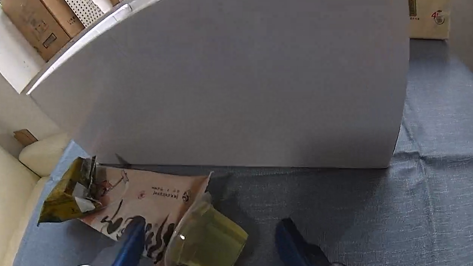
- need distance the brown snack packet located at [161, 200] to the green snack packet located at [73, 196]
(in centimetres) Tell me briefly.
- Estimated: 7.2cm.
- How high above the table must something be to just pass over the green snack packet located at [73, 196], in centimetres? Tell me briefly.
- It reaches 5.4cm.
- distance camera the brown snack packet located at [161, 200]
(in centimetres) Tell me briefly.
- 14.3cm or so.
